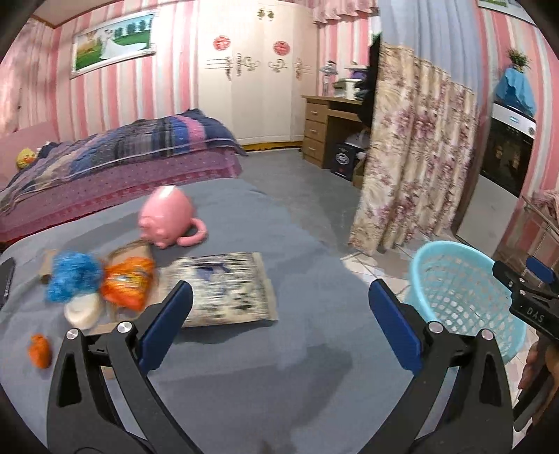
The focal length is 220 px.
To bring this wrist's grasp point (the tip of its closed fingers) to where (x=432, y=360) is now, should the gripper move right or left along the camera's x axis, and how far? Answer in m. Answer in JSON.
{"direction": "right", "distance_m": 0.049}

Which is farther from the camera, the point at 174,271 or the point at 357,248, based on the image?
the point at 357,248

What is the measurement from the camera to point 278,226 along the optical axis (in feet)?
1.092

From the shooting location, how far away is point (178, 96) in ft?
7.543

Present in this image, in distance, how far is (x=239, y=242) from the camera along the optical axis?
11.72 inches

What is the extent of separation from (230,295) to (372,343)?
0.151 meters

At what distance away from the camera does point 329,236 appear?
115.9 cm

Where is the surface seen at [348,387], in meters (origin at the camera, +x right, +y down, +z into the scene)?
(0.060, 0.143, 0.139)

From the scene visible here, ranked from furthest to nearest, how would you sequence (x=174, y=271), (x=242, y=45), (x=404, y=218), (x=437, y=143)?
(x=242, y=45), (x=404, y=218), (x=437, y=143), (x=174, y=271)

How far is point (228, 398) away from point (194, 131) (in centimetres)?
118.2

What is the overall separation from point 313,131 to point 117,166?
5.940 feet

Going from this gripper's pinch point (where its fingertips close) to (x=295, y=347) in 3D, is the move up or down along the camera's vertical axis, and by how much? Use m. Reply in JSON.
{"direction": "down", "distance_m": 0.081}

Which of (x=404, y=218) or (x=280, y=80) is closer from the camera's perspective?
(x=404, y=218)

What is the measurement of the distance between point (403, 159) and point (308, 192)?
945 millimetres

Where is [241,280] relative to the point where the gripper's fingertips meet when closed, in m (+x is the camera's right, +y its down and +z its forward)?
(-0.039, 0.025, 0.086)

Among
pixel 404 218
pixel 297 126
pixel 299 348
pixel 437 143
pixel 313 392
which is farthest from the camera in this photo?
pixel 297 126

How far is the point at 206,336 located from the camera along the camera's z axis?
0.584 feet

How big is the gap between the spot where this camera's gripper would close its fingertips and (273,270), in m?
0.125

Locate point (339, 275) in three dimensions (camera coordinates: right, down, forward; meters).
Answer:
(0.074, 0.065, 0.256)

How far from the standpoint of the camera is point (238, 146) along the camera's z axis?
43.85 inches

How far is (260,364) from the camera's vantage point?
0.523 ft

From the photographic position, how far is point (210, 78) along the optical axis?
1.903 m

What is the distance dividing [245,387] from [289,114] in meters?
2.858

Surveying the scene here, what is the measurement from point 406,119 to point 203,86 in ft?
7.075

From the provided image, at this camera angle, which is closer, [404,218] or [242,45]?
[404,218]

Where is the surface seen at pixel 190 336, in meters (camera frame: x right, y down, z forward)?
(-0.086, 0.111, 0.175)

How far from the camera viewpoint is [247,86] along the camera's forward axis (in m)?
2.139
